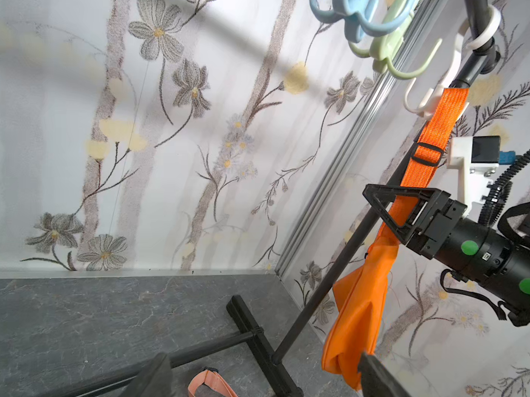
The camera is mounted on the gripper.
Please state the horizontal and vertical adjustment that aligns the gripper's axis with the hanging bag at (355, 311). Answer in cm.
Right by 11.7 cm, then down by 15.9 cm.
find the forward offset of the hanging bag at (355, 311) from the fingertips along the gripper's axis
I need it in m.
0.183 m.
